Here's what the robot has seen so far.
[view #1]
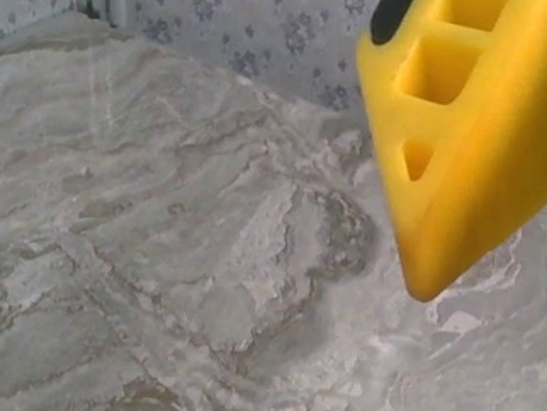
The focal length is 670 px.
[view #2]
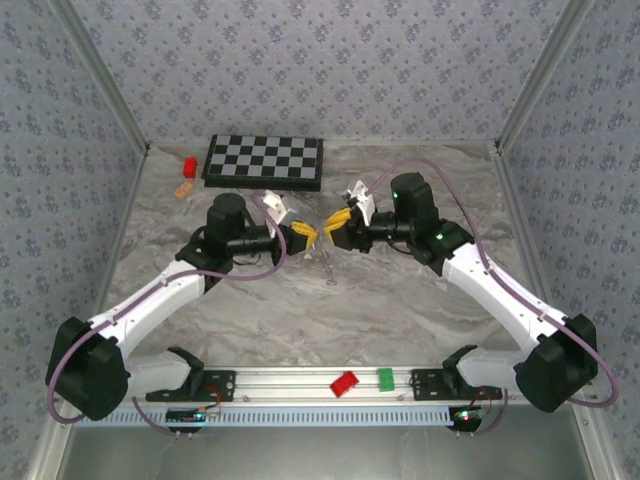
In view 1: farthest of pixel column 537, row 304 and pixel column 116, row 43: pixel column 116, row 43
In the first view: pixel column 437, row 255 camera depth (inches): 3.6
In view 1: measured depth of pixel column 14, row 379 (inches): 15.5
